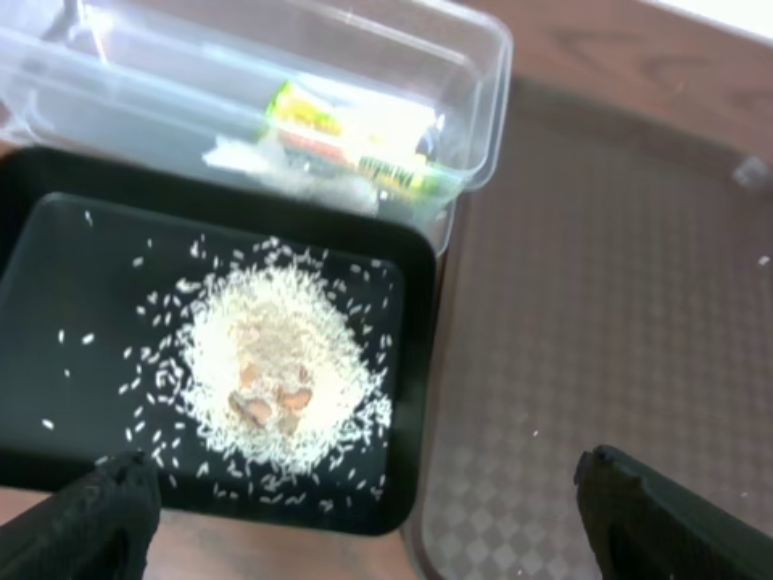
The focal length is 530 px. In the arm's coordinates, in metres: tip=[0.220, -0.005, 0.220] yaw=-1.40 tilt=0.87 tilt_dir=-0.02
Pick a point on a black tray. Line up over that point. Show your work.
Black tray: pixel (73, 215)
Spot straight below the gripper: (273, 497)
Gap right in the picture ~ -0.141 m
Gap up in the picture ~ 0.167 m
Picture right, in the arm's axes = (cos(yaw), sin(yaw)) = (cos(-1.40), sin(-1.40)) = (0.170, -0.985)
Picture up, in the arm's axes = (-sin(yaw), cos(yaw)) = (0.985, 0.170)
Move = gap right * picture right + gap up * picture up = -0.141 * (0.170, -0.985) + 0.167 * (0.985, 0.170) = (0.141, 0.167) m
New position = tip + move = (0.220, -0.005) + (0.141, 0.167) = (0.361, 0.162) m
Length of the move = sqrt(0.141**2 + 0.167**2) = 0.219 m
Lined up before the move (within 0.02 m)? 0.219 >= 0.02, so no
